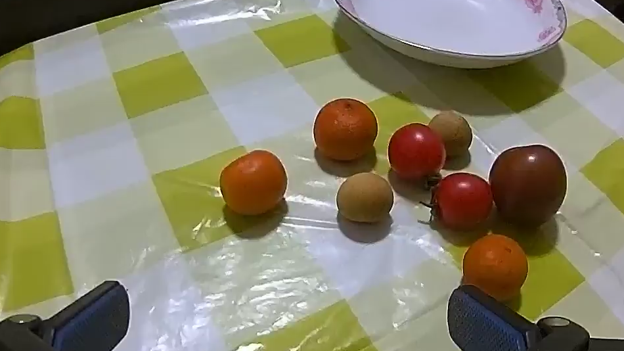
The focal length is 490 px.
Operator: Of the two sideways gaps around the glossy green-and-white checked cloth seen at 71,166, is the gap to the left border the larger one?
Robot: no
Operator: If one arm comes in from the left edge of the photo and another from the right, which arm is nearer to the glossy green-and-white checked cloth seen at 71,166, right or left?
Robot: left
